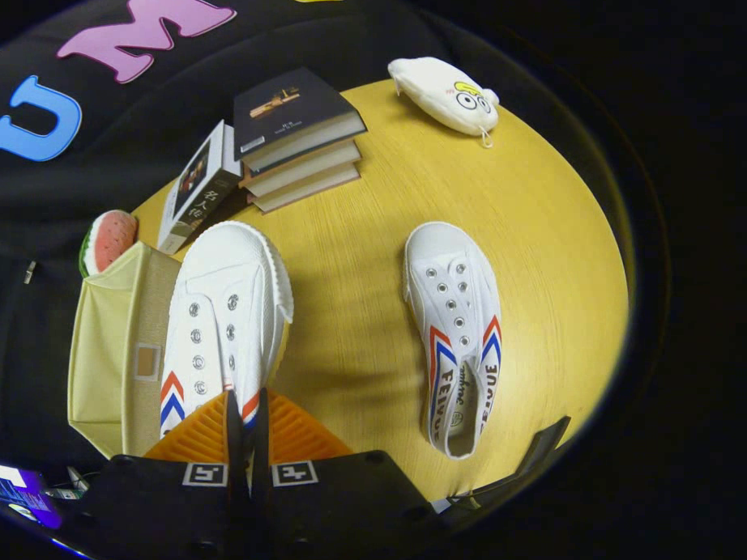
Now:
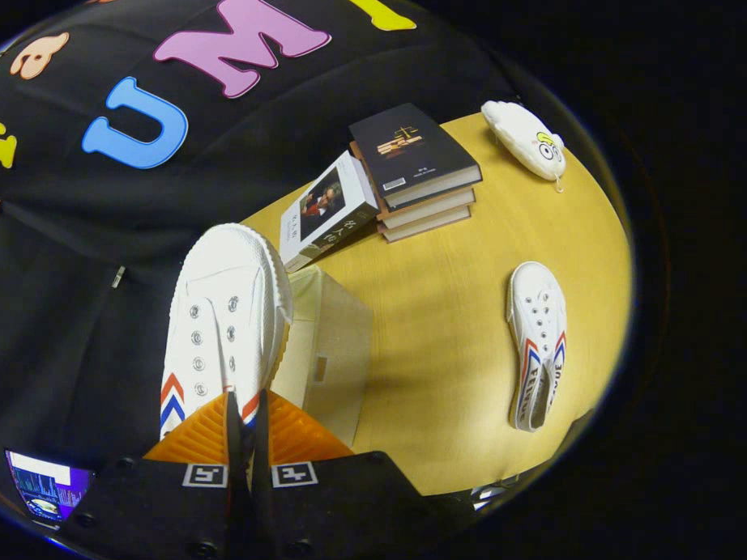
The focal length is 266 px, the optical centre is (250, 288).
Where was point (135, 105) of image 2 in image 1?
[35, 101]
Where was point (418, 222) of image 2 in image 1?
[292, 187]
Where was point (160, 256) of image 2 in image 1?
[62, 248]
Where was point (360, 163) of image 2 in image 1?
[232, 130]
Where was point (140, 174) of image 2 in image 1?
[39, 167]
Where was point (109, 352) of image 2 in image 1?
[26, 351]
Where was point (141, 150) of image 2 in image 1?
[39, 143]
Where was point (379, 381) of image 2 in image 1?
hidden
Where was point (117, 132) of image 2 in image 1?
[18, 128]
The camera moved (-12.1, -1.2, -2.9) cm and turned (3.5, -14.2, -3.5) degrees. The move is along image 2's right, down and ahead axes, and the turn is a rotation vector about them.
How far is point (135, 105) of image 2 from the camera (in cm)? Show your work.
Match in image 1: (35, 101)
Lens distortion: too large to triangulate
Depth by eye ≈ 51.0 cm
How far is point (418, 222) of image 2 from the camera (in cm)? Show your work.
Match in image 1: (292, 187)
Lens distortion: too large to triangulate
Depth by eye ≈ 36.4 cm
